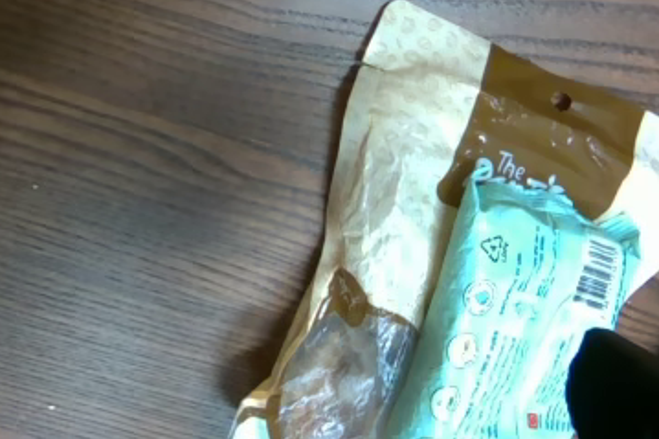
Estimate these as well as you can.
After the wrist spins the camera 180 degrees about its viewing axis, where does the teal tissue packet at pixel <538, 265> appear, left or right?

left

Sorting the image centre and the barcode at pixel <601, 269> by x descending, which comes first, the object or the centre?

the object

